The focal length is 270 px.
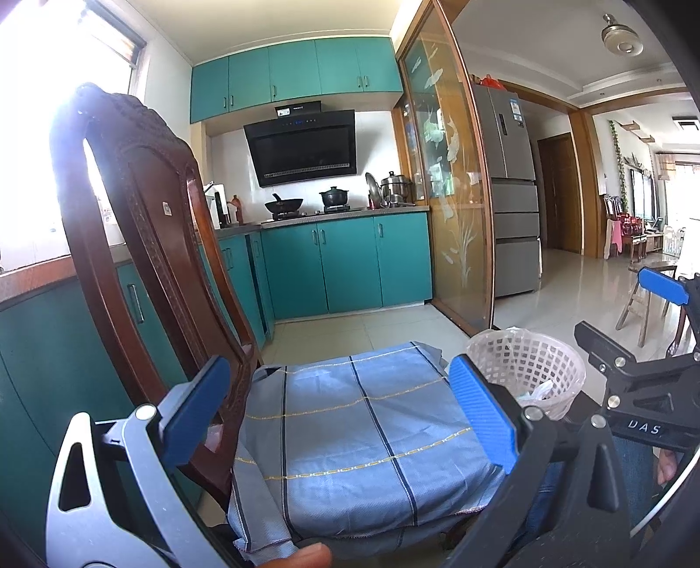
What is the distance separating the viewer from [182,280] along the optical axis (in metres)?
0.355

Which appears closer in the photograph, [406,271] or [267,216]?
[406,271]

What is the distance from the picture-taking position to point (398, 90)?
5.897ft

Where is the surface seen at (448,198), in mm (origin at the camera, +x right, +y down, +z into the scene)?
(713, -544, 1616)

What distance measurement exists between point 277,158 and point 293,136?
0.848 ft

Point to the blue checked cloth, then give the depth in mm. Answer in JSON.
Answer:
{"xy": [363, 432], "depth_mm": 390}

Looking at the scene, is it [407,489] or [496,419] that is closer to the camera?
[496,419]

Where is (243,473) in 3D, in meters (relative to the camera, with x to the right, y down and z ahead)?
(-0.128, 0.257, 0.273)

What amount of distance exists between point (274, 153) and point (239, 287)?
134.4 cm

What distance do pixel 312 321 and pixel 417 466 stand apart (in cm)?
177.9

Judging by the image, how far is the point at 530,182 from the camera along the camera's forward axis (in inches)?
69.88

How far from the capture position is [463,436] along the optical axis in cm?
33.0

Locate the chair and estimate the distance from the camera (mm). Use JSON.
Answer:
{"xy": [144, 209], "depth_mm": 279}

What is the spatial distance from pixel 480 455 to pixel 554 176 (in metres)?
5.138

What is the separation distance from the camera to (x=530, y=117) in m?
3.170

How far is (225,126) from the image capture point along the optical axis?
79.13 inches

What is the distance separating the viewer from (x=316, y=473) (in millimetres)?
313

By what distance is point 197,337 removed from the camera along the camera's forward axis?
1.126 ft
